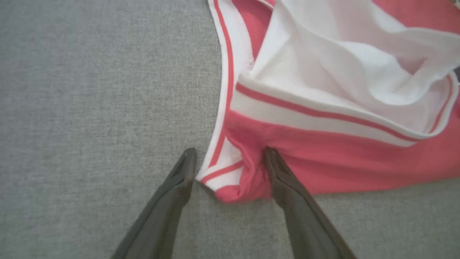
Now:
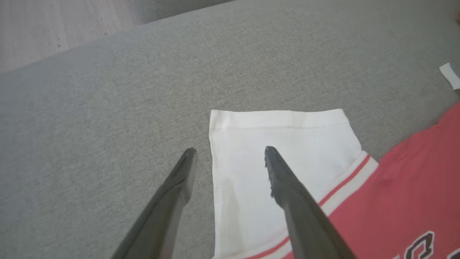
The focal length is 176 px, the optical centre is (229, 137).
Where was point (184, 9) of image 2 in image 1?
out of view
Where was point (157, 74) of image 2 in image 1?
out of view
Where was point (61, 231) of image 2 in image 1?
out of view
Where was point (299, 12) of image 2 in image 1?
out of view
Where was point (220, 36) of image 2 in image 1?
out of view
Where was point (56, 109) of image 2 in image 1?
out of view
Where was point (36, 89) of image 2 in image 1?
out of view
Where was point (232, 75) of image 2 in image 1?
out of view
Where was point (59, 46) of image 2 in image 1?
out of view
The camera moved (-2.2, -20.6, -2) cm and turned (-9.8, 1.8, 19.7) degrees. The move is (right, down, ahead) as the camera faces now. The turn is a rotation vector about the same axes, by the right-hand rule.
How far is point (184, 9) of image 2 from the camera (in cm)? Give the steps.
In image 1: out of view, so can't triangulate
Depth ~ 33.9 cm
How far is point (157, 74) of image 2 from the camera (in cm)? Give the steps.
In image 1: out of view, so can't triangulate
Depth ~ 17.9 cm
